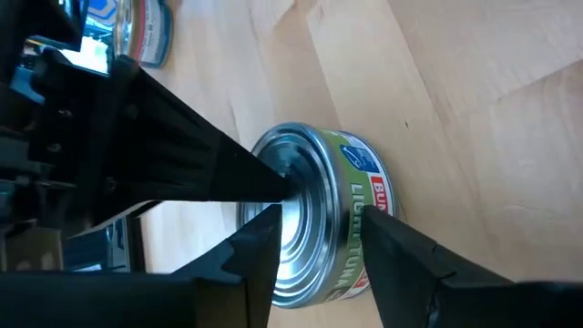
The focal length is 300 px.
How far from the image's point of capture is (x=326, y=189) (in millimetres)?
110

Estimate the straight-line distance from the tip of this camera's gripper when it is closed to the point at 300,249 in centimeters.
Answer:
1.7

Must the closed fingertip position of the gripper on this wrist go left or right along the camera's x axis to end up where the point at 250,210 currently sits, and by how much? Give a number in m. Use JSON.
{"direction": "left", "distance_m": 0.031}

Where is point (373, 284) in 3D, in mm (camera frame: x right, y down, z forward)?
(24, 36, 91)

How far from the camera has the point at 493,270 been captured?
112 mm

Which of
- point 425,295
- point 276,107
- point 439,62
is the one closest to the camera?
point 425,295

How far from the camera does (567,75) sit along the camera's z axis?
0.097 meters

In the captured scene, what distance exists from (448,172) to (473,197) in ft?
0.045

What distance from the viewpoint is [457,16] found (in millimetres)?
123

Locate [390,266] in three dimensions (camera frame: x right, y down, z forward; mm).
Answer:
(25, 26, 77)

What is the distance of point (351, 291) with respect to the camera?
4.84 inches

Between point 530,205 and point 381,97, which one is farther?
point 381,97

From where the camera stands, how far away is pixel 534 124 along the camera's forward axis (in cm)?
10.3

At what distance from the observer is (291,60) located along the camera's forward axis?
206mm

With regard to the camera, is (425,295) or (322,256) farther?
(322,256)

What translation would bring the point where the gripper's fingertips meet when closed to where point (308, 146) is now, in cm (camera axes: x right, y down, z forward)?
(-0.4, -2.7, 0.9)

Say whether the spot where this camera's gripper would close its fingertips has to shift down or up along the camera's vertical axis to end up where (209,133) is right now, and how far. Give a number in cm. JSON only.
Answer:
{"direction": "up", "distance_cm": 3.2}

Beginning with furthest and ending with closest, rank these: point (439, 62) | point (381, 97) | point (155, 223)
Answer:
point (155, 223) → point (381, 97) → point (439, 62)

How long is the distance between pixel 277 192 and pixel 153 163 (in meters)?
0.049

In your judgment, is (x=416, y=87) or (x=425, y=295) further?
(x=416, y=87)

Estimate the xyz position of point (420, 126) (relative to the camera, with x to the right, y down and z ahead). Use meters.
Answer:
(0.058, -0.019, 0.135)

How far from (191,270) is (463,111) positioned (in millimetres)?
118

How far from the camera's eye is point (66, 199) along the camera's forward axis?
11.3 cm

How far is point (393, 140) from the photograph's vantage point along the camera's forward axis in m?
0.145

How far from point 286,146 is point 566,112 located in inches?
3.89

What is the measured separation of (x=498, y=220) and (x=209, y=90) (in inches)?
10.69

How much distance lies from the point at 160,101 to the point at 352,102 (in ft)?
0.330
